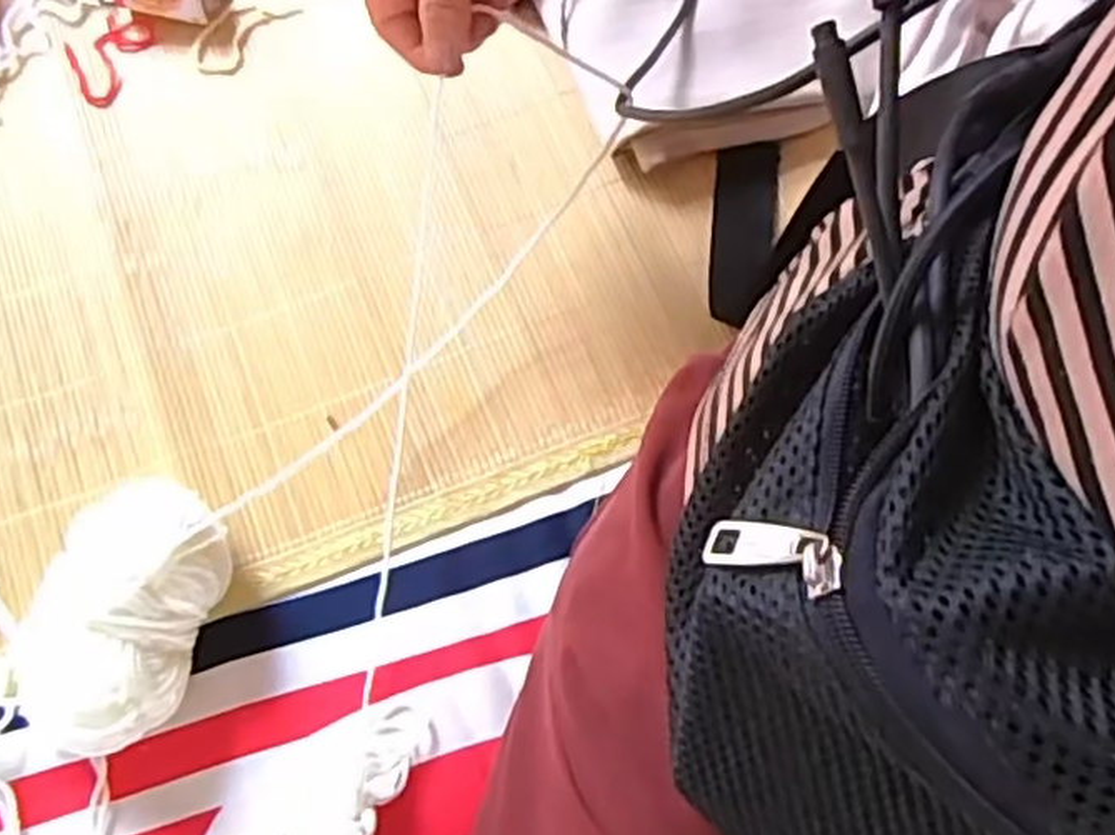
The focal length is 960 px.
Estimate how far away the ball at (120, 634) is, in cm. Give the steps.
Edges: (182, 484), (56, 754)
Real span ≈ 13.4 cm
Apparent span = √((182 − 56)² + (754 − 484)²) = 298 px
Distance from the camera = focal length × real span ÷ apparent span = 960 × 13.4 ÷ 298 = 43.2 cm
